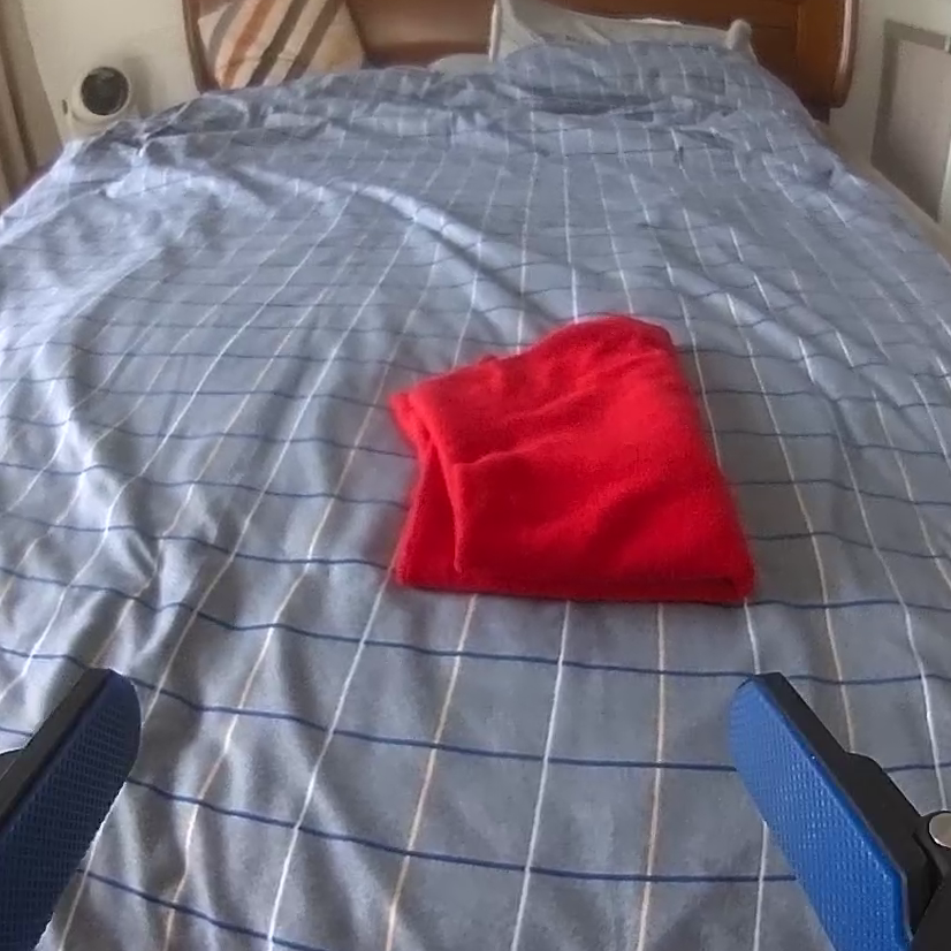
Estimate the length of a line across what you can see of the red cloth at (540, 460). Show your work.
Actual size ≈ 17.2 cm
Edges: (414, 463), (717, 458)
Apparent size = √((717 - 414)² + (463 - 458)²) = 303 px
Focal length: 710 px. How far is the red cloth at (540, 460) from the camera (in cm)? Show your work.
Distance = focal length · actual size / apparent size = 710 · 17.2 / 303 = 40.3 cm
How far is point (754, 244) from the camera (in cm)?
69.1
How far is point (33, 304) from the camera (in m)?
0.69
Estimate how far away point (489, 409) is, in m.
0.44
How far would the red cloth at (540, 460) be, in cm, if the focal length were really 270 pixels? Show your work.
Distance = focal length · actual size / apparent size = 270 · 17.2 / 303 = 15.3 cm
